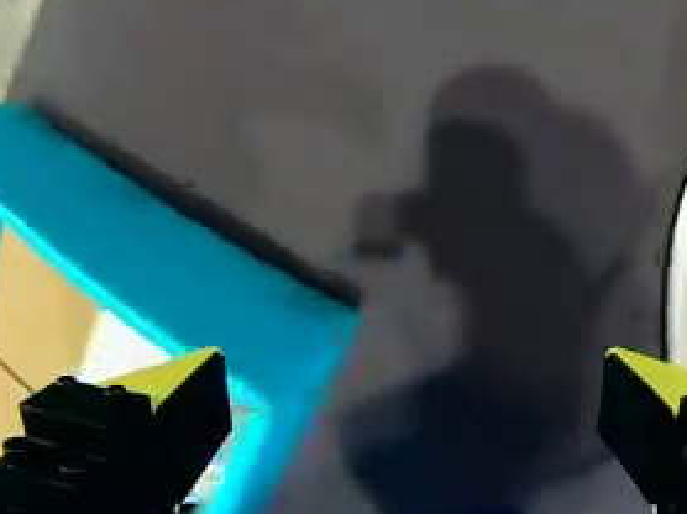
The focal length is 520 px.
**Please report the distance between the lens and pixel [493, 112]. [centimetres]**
26.8 cm

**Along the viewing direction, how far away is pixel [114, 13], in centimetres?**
31.9 cm

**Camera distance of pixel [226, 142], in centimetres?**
30.8 cm

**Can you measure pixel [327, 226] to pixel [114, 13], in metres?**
0.217 m

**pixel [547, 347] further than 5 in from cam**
yep

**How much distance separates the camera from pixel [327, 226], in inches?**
11.8 in

